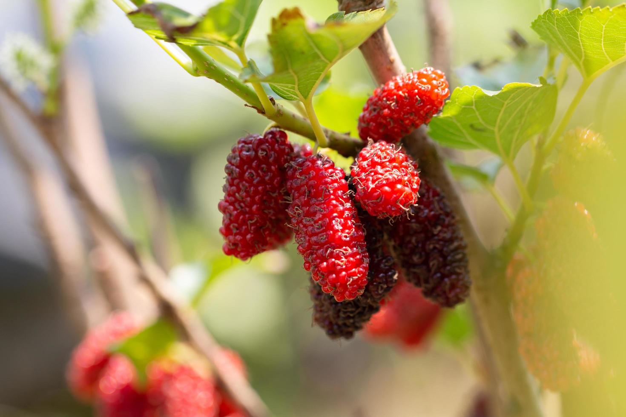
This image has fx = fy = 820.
the green stem at <536, 178> len ... 0.040 m
the green stem at <536, 178> depth (from camera) ... 0.164 m
object length the red mulberry at <327, 227> ... 0.026 m
estimated width of the cluster of mulberries at <352, 212> ... 0.048 m
width (the red mulberry at <327, 227>) ... 0.011 m
the green stem at <536, 178> width, estimated ... 0.002 m
the red mulberry at <327, 227> camera depth ... 0.141 m
point-to-point distance the green stem at <536, 178>–the cluster of mulberries at <352, 212> ... 0.043 m
